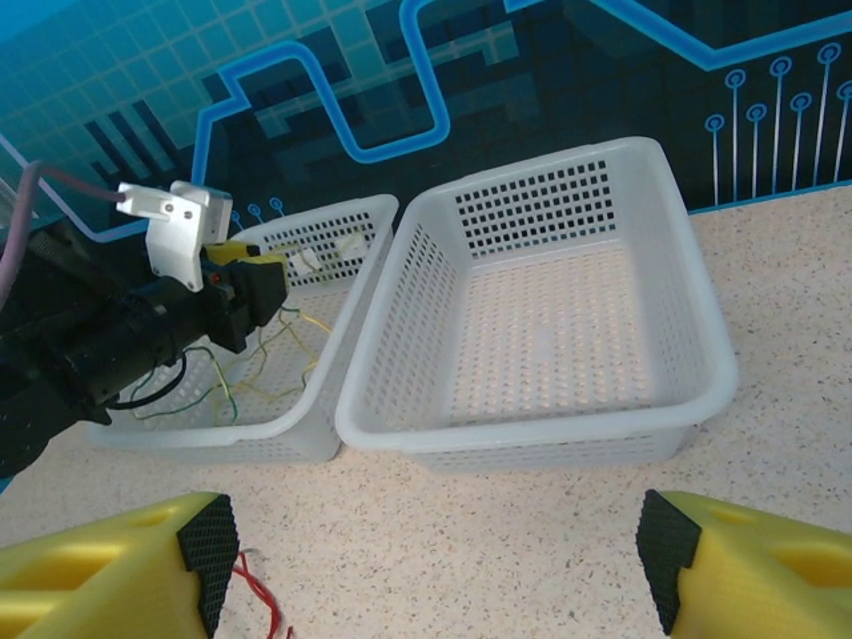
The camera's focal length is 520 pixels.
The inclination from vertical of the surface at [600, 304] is 89°.
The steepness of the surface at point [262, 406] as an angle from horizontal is 0°.
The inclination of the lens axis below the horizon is 37°.
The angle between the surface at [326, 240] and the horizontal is 75°.
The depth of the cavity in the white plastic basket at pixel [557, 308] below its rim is 10 cm.
